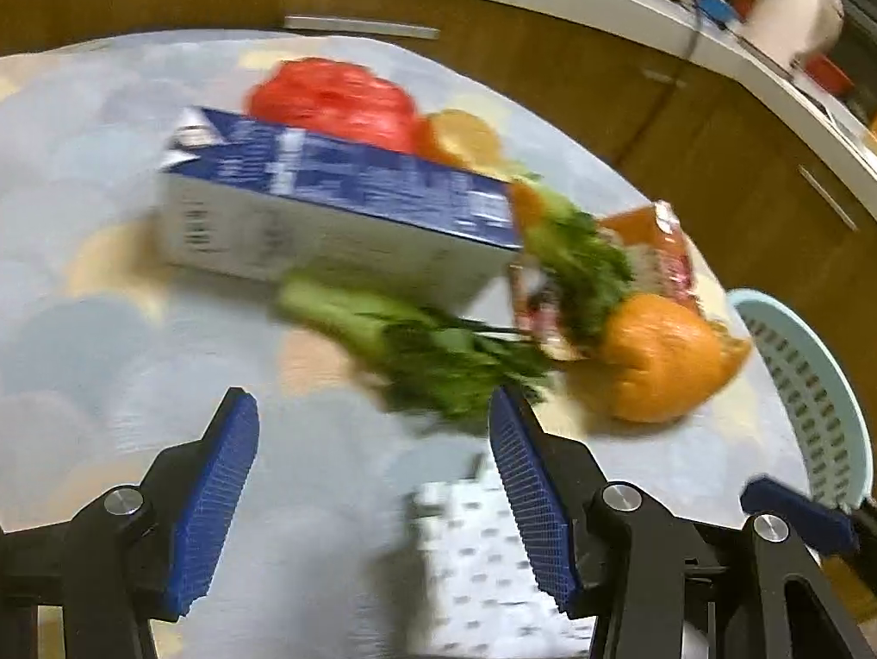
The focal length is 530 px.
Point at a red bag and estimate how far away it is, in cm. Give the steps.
Pixel: (333, 101)
Opposite edges: (265, 82), (418, 118)
Apparent size = sqrt((418 - 265)^2 + (118 - 82)^2) = 157 px
True size: about 7.6 cm
Depth = focal length * true size / apparent size = 530 * 7.6 / 157 = 25.7 cm
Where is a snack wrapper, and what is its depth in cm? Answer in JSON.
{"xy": [652, 247], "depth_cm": 25.0}
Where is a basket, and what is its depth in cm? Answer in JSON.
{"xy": [807, 385], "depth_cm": 44.9}
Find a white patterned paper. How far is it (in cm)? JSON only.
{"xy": [480, 575], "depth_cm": 15.8}
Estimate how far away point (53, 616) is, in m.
0.107
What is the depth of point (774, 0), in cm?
74.9
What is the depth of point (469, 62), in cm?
49.5
